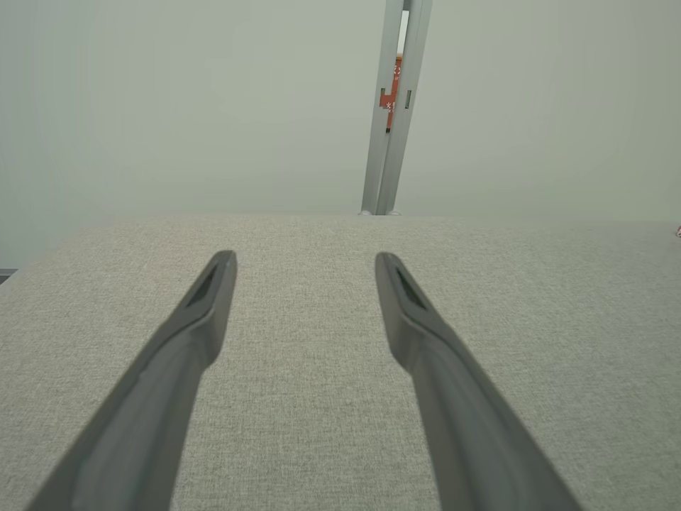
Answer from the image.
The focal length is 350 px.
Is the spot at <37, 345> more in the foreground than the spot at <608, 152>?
Yes.
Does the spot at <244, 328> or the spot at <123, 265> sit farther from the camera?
The spot at <123, 265> sits farther back.
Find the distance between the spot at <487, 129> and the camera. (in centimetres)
Roughly 75.1 centimetres.
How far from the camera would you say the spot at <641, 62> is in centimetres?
Roughly 72.4 centimetres from the viewpoint.
